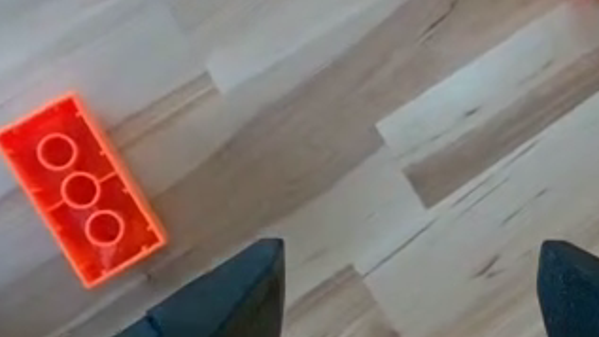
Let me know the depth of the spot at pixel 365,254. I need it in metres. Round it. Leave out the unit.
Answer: 0.26
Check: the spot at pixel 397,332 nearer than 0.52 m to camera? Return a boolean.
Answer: True
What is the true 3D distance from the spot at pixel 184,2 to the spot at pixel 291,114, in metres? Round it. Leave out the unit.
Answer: 0.06
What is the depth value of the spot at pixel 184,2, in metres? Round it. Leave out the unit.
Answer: 0.26
